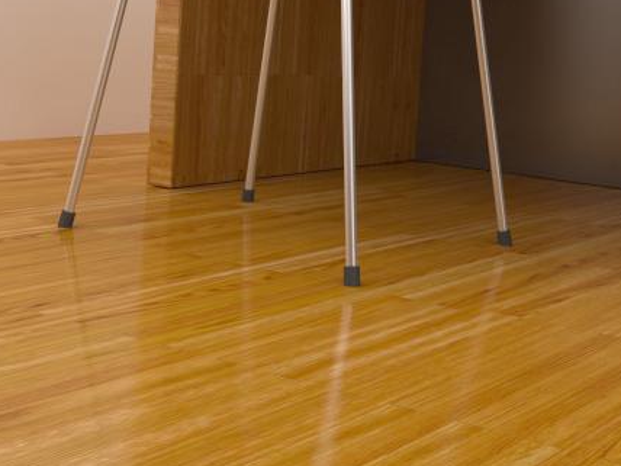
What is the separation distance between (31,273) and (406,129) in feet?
4.22

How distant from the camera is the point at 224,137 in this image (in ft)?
6.54

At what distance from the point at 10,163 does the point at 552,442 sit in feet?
4.58

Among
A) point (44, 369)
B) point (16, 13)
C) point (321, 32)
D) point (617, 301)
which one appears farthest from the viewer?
point (16, 13)

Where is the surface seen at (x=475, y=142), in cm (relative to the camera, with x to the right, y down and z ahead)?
(31, -17, 242)

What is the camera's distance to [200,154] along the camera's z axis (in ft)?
6.41

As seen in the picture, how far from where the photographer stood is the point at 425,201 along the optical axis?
197 cm

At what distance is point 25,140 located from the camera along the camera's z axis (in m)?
2.43

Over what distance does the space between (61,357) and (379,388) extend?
244mm

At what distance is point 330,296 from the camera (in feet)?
4.16

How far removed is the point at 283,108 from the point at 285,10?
16 centimetres

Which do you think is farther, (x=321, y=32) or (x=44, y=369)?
(x=321, y=32)

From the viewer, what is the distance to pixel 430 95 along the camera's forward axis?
2.47 m

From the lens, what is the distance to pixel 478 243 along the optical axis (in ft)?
5.33

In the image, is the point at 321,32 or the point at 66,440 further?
the point at 321,32

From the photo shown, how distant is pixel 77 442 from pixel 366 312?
45 centimetres

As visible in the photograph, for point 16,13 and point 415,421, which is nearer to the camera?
point 415,421

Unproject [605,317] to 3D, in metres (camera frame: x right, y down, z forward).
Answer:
(0.29, 0.08, 1.26)

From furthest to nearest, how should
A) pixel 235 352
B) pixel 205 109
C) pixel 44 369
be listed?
pixel 205 109 > pixel 235 352 > pixel 44 369

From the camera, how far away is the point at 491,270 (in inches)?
57.2

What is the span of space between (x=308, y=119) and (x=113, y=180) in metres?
0.38

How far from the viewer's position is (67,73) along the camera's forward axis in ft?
8.20

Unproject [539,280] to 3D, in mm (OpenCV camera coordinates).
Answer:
(250, 52, 1413)
